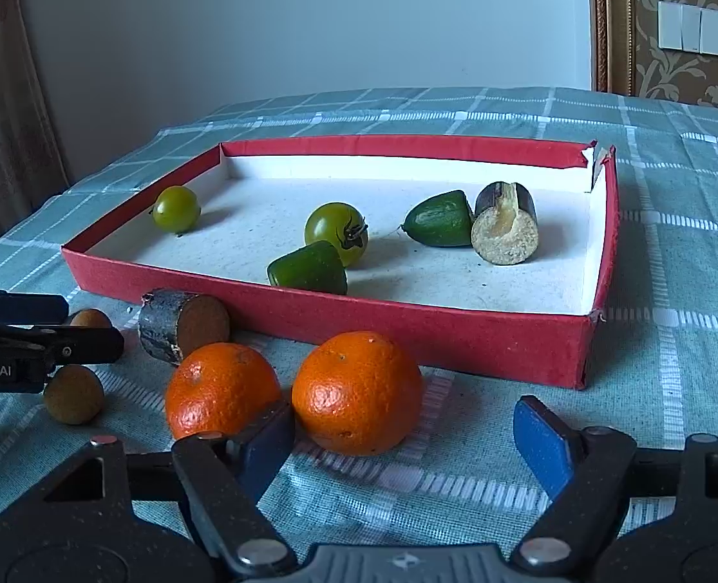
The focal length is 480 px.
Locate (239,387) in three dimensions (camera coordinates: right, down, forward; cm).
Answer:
(-4.0, 3.1, 15.4)

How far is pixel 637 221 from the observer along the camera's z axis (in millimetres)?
261

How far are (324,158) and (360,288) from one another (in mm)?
165

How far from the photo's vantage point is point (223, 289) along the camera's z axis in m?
0.209

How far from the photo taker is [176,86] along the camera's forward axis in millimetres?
934

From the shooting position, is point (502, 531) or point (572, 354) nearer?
point (502, 531)

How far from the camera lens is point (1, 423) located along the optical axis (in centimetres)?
19.7

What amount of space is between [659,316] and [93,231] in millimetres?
347

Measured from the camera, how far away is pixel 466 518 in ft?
0.431

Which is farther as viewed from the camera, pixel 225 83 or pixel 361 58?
pixel 225 83

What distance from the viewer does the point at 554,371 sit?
164 mm

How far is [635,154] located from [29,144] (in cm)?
124.0

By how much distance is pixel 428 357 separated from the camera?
185mm

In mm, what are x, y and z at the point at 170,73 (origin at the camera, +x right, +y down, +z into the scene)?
(-419, -470, 918)

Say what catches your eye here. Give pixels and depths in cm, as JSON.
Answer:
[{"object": "red tray", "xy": [449, 327], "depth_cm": 17.0}]

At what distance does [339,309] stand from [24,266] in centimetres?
35.1

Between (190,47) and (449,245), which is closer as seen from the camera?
(449,245)

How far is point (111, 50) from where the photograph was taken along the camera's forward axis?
898 millimetres
